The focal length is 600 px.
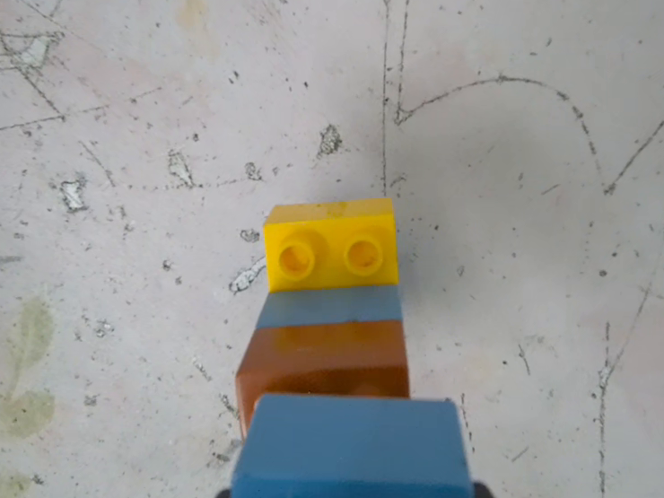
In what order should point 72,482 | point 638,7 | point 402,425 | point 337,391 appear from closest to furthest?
point 402,425 < point 337,391 < point 638,7 < point 72,482

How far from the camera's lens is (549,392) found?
21.5 cm

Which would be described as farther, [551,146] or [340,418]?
[551,146]

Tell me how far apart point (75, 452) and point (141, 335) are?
5.1 cm

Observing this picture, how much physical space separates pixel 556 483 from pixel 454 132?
12.4 cm

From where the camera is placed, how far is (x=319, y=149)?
0.197m

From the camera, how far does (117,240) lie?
209 millimetres

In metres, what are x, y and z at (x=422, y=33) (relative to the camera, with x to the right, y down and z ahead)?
(0.029, -0.064, 0.185)

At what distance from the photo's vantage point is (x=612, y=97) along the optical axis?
0.187 meters

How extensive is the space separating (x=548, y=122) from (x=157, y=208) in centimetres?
13.2

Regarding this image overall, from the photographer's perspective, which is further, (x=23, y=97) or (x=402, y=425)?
(x=23, y=97)

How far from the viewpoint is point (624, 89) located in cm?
18.6

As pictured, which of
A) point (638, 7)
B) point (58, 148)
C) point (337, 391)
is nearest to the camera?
point (337, 391)

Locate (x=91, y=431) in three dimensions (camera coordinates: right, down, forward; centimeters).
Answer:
(-8.7, 6.0, 23.0)

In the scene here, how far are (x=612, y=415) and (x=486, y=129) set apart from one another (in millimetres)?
104

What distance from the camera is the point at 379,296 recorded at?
0.136 meters

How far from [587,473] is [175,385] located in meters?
0.150

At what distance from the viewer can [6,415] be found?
9.06 inches

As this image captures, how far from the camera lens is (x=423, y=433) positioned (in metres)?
0.090

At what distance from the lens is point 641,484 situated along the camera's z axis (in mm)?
223

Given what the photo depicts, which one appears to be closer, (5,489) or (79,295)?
(79,295)

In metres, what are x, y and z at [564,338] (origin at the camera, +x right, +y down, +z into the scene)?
(0.080, 0.027, 0.210)

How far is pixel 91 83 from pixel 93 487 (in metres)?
0.139
